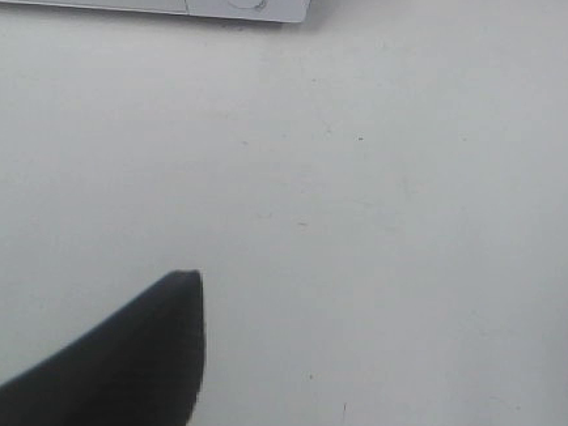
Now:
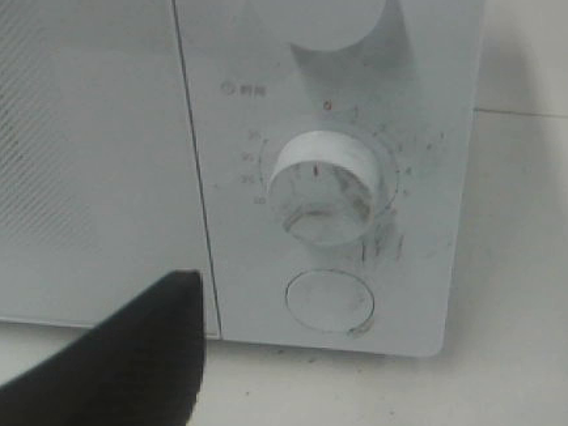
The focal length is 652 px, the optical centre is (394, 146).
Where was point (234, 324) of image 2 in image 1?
[194, 5]
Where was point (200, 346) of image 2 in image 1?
on the gripper
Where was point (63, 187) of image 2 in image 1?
out of view
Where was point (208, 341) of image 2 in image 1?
[183, 20]
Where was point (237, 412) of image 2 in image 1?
[200, 50]
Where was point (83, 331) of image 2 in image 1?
[113, 14]
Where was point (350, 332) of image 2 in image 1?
[255, 8]
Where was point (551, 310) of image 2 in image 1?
[382, 6]
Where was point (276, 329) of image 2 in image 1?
[216, 7]
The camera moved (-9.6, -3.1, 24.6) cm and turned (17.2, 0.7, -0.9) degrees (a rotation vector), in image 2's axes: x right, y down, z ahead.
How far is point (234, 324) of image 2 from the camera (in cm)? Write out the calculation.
Same point in image 1: (194, 5)
Lens distortion: small
With the camera's turn undone = (194, 5) rotated by (-17.2, -0.7, 0.9) degrees = (190, 200)
Shift in y = 200 - 324 = -124 px
Pixels from centre = 200 - 146 = 54 px
Depth = (focal length * move down - pixels from centre * move ahead) / shift = (652 * (-3.1) - 54 * 24.6) / (-124) = (-2021.2 - 1328.4) / (-124) = -3349.6 / (-124) = 27.0 cm
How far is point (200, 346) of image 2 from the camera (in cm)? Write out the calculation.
Same point in image 1: it moves with the camera, so can't triangulate
Estimated depth ≈ 11.7 cm
